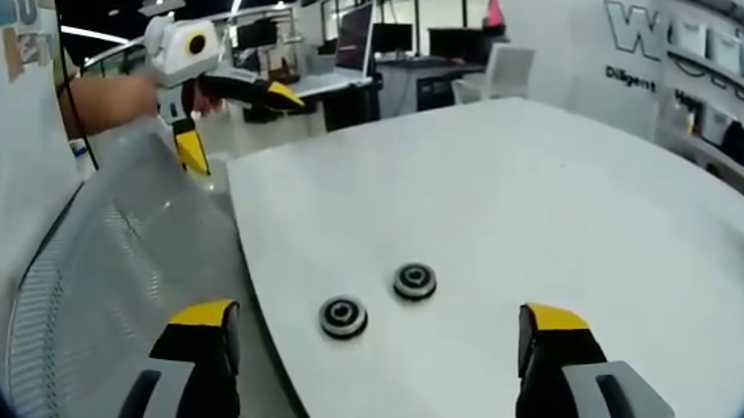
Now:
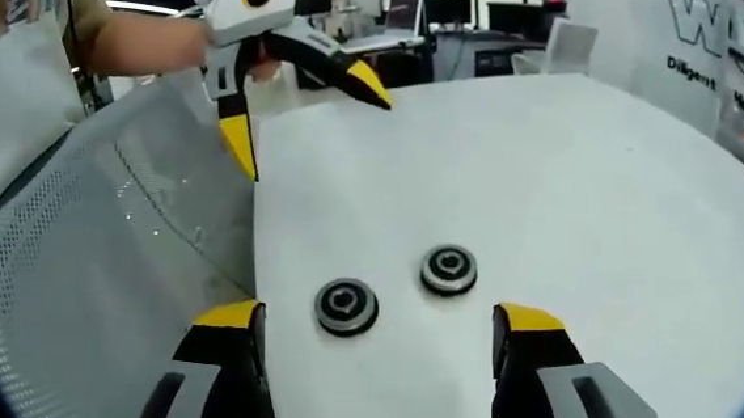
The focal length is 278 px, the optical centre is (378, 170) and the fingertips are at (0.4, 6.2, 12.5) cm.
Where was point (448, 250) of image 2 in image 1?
[413, 267]
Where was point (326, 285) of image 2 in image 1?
[326, 301]
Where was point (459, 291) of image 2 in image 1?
[424, 296]
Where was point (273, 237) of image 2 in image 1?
[261, 265]
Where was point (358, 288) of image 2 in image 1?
[350, 302]
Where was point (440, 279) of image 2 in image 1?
[410, 288]
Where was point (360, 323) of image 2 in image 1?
[355, 328]
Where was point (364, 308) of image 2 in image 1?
[358, 316]
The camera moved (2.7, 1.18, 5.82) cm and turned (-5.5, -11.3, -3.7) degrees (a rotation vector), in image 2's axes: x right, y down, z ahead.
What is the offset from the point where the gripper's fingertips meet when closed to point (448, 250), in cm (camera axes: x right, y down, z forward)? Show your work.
In image 1: (413, 267)
Lens distortion: too large to triangulate
Estimated depth ≈ 20.3 cm
Right of the camera ≈ 5.4 cm
Down from the camera ≈ 6.2 cm
From the fingertips = (right, down, depth) − fingertips = (5.4, 6.2, 20.3) − (0.4, 6.2, 12.5) = (5.0, 0.0, 7.8) cm
Between the fingers? no
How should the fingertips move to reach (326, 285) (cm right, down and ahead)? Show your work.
In image 1: (326, 301)
Lens distortion: too large to triangulate
Estimated depth ≈ 18.5 cm
Right of the camera ≈ -3.7 cm
Down from the camera ≈ 8.2 cm
From the fingertips = (right, down, depth) − fingertips = (-3.7, 8.2, 18.5) − (0.4, 6.2, 12.5) = (-4.1, 2.0, 6.0) cm
Between the fingers? no
